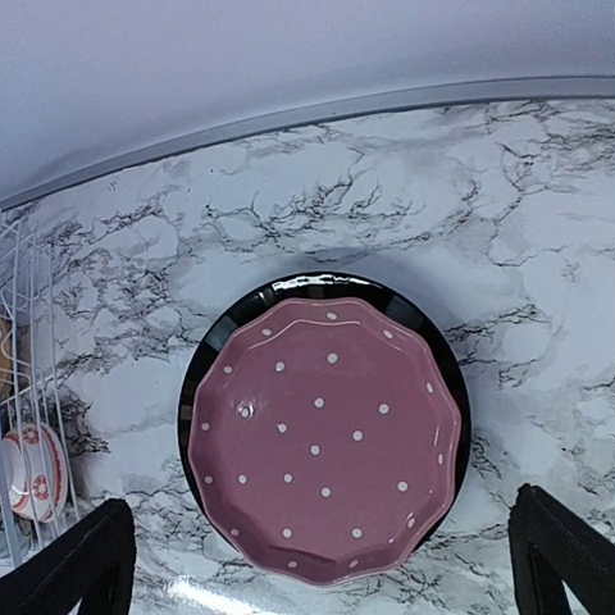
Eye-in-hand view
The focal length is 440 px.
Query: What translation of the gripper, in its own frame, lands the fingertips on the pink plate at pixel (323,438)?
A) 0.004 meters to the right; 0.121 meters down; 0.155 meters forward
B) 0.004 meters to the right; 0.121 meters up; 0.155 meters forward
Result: A
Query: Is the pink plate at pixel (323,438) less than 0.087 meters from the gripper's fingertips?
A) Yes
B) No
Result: B
